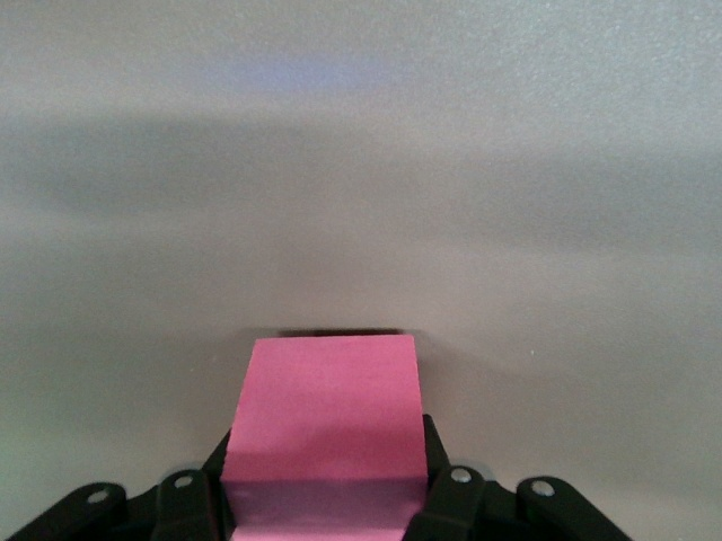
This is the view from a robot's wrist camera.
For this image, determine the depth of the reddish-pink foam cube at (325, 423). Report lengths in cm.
12.4
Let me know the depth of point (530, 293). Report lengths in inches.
6.5
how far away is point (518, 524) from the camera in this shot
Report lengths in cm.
10.1
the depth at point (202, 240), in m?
0.167
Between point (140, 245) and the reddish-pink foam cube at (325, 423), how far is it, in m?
0.104
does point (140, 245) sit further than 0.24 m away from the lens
no
